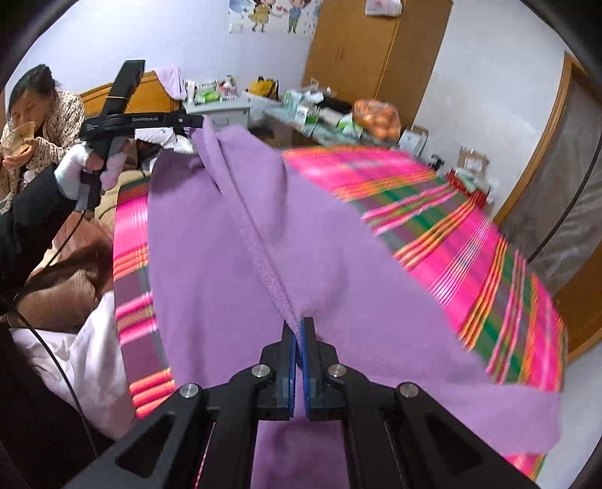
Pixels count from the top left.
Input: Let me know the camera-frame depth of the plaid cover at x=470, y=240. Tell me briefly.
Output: Maybe 0.359 m.
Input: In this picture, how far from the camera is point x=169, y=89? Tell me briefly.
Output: Roughly 0.974 m.
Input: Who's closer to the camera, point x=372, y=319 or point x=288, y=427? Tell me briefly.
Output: Pretty sure it's point x=288, y=427.
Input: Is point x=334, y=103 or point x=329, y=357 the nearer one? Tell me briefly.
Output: I'd say point x=329, y=357.
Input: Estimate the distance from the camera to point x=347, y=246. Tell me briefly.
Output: It's 0.245 m away.
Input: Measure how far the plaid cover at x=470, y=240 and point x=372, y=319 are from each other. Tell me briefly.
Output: Around 0.329 m.
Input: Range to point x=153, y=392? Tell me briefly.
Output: 0.135 m, roughly.
